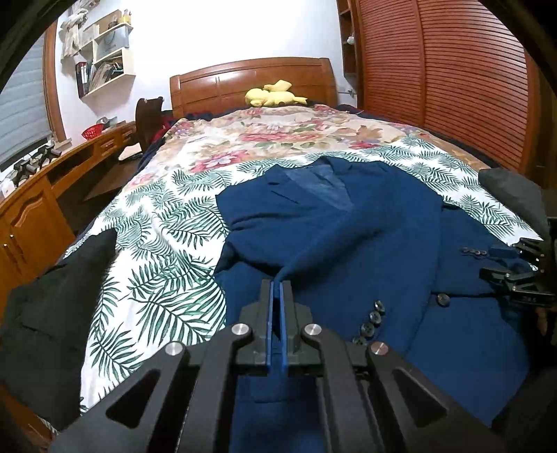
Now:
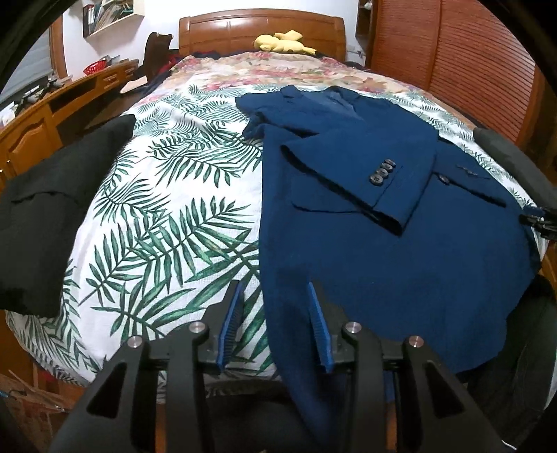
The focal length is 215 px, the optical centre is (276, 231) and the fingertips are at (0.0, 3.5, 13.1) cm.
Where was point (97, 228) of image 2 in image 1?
[97, 377]
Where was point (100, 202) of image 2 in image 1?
[94, 348]
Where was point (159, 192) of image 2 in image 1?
[141, 350]
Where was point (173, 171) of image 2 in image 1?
[151, 327]
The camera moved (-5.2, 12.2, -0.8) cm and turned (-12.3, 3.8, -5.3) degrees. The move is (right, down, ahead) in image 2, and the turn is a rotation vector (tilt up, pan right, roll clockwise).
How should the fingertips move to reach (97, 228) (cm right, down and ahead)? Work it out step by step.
Same point in image 1: (97, 377)
Lens distortion: too large to triangulate
Depth: about 15.9 cm
Right of the camera: about -17.9 cm
Down from the camera: about -0.4 cm
From the fingertips = (right, down, depth) - fingertips = (-17.9, -0.4, 15.9) - (0.0, 3.5, 13.1) = (-17.9, -3.9, 2.8) cm
If I closed now, would that point be between the fingertips? no
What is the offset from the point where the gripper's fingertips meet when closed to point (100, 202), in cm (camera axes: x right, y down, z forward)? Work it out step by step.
Same point in image 1: (94, 348)
Lens distortion: too large to triangulate
Depth: about 18.2 cm
Right of the camera: about -20.1 cm
Down from the camera: about -3.3 cm
From the fingertips = (right, down, depth) - fingertips = (-20.1, -3.3, 18.2) - (0.0, 3.5, 13.1) = (-20.1, -6.8, 5.1) cm
If I closed now, would that point be between the fingertips? no
